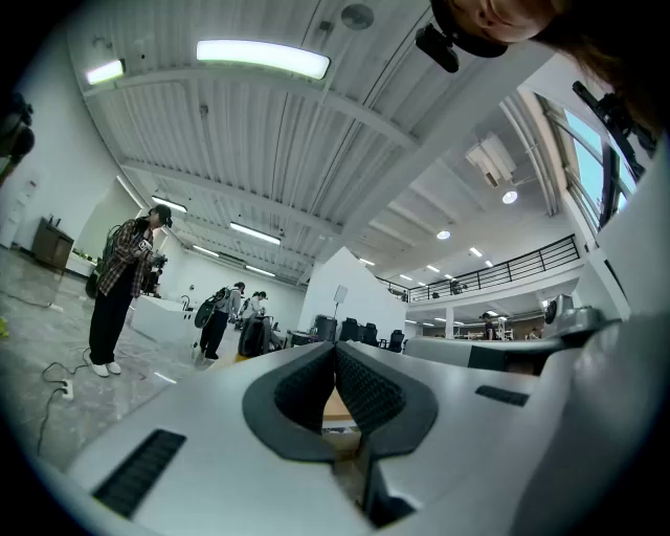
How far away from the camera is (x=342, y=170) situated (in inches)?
78.43

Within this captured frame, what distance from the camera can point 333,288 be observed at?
4443 millimetres

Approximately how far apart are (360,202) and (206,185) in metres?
2.82

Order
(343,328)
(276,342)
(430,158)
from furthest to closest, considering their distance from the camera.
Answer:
(343,328) > (430,158) > (276,342)

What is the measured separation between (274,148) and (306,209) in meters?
1.24

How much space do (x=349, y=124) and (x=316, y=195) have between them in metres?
1.24

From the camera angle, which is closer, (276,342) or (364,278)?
(276,342)

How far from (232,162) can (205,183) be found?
0.82 meters

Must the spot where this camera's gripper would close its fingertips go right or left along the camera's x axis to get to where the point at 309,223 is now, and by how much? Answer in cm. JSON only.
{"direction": "left", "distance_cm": 49.2}

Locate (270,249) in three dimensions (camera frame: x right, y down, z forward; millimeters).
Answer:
(-1888, -501, 4409)

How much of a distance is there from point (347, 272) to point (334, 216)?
90.65 inches

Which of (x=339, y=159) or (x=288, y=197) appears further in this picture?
(x=288, y=197)

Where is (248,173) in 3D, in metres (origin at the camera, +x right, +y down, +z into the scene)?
(-1.405, -1.521, 2.160)

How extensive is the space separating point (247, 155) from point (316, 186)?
115.2 cm

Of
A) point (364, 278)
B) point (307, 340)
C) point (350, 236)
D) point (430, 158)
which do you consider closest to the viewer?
point (430, 158)

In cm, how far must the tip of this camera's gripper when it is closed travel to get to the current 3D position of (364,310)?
497.3

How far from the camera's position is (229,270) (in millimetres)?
5190

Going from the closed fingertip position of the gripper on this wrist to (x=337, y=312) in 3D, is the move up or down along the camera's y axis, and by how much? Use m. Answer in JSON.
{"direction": "down", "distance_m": 1.218}

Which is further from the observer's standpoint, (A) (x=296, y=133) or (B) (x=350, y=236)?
(B) (x=350, y=236)

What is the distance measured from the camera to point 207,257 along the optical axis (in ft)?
16.51

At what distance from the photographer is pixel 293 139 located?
5.335 ft

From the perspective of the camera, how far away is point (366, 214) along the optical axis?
2332mm

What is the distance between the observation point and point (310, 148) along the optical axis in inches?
68.12

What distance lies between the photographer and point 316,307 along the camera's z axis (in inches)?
158.71

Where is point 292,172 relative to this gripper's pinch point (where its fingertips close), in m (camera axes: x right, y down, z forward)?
(-0.642, -1.461, 1.993)

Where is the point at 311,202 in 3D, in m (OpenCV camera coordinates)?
(-0.420, -1.132, 2.649)

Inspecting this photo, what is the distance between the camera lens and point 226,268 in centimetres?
517.9
